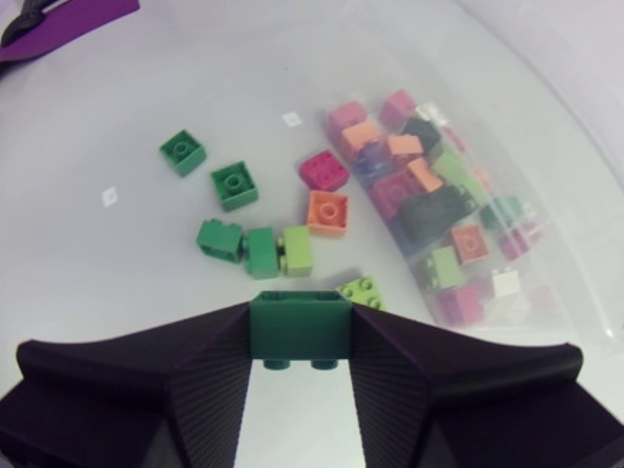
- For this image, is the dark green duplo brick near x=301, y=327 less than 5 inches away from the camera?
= yes
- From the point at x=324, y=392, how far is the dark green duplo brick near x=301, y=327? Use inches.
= 6.3
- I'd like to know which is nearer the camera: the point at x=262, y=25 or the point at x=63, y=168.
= point at x=63, y=168
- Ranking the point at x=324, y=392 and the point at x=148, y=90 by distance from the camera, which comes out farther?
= point at x=148, y=90
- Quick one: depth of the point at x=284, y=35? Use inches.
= 14.9
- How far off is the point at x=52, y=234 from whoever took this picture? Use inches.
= 9.8
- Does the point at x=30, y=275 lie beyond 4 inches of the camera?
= yes
